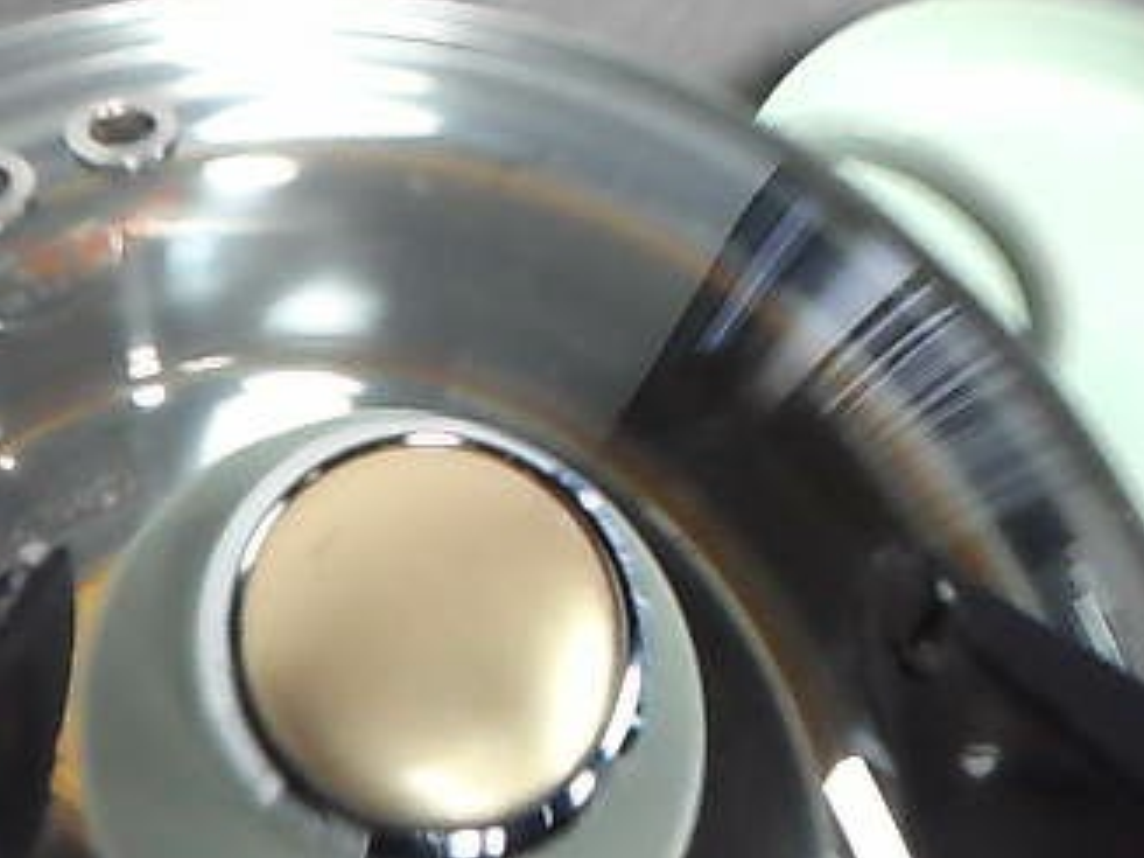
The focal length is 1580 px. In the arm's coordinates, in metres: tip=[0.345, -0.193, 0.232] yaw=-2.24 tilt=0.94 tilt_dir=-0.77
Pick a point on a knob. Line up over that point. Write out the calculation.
Knob: at (428, 646)
Where the gripper would land: (435, 695)
Offset right in the image ≈ -0.001 m
Offset up in the image ≈ 0.004 m
Image right, in the arm's axes = (cos(yaw), sin(yaw)) = (cos(-2.24), sin(-2.24)) = (-0.620, -0.784)
Image up, in the arm's axes = (-sin(yaw), cos(yaw)) = (0.784, -0.620)
Move = offset right × image right + offset up × image up = -0.001 × (-0.620, -0.784) + 0.004 × (0.784, -0.620) = (0.004, -0.002) m
Goal = tip + move = (0.345, -0.193) + (0.004, -0.002) = (0.349, -0.195) m
Distance to move = √(0.004² + (-0.002)²) = 0.004 m
Lined up already (within 0.02 m)? 0.004 < 0.02, so yes
